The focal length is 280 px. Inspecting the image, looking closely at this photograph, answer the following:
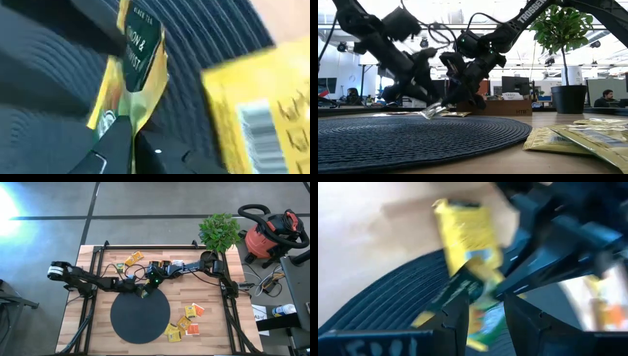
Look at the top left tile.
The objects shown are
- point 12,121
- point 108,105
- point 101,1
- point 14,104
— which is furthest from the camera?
point 12,121

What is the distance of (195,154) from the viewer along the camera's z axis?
7.6cm

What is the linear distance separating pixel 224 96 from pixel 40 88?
0.241 ft

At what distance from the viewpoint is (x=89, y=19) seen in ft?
0.306

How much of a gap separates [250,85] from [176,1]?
53mm

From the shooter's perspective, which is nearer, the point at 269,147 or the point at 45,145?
the point at 269,147

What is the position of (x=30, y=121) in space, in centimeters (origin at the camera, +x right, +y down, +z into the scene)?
(-9.0, 2.5, 18.7)

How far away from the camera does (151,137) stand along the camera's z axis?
0.086m

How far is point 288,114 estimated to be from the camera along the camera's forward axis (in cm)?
10.4

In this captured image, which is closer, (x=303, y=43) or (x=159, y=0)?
(x=303, y=43)

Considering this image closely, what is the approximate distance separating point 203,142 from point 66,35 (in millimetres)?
74

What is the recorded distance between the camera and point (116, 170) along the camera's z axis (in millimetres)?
63

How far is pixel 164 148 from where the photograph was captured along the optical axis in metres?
0.078

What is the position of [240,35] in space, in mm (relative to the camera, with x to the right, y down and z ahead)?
(35, -22, 120)

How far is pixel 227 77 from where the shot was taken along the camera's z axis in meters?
0.118

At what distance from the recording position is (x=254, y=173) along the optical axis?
0.109 metres

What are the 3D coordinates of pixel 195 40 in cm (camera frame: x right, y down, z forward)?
(1.8, -2.1, 12.9)

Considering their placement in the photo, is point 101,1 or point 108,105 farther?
point 101,1

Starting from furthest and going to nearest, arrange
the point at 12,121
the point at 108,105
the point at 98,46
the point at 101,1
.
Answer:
the point at 12,121
the point at 101,1
the point at 108,105
the point at 98,46

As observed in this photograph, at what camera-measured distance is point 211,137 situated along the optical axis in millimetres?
124

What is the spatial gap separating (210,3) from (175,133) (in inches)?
2.41

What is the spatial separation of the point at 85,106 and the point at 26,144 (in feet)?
0.414
